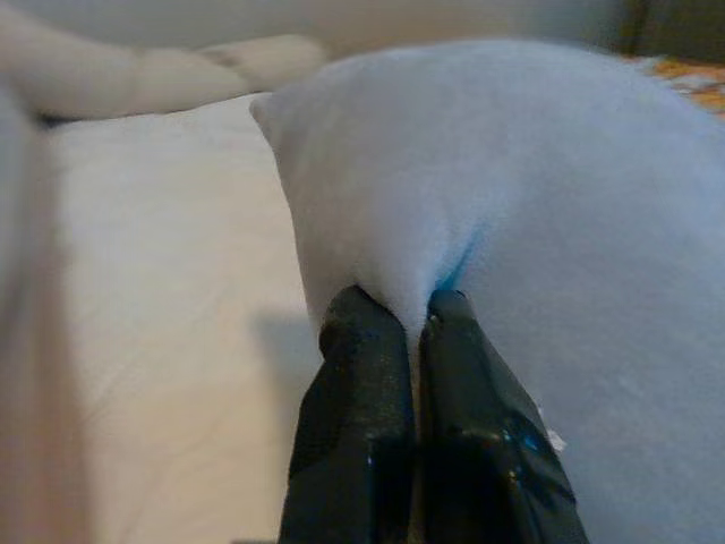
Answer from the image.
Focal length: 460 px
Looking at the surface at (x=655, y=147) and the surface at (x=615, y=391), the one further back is the surface at (x=655, y=147).
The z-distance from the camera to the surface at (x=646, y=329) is 0.097 m.
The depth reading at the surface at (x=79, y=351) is 0.424 m.
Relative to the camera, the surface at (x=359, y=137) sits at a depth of 0.132 m.
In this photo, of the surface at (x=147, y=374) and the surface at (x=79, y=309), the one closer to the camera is the surface at (x=147, y=374).
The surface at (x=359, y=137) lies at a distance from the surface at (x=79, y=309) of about 0.456 m.
